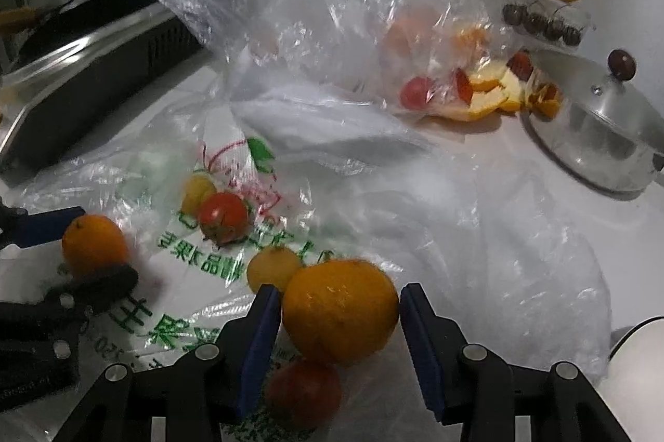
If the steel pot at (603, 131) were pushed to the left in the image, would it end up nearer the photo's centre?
Yes
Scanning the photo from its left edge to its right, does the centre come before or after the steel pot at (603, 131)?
Before
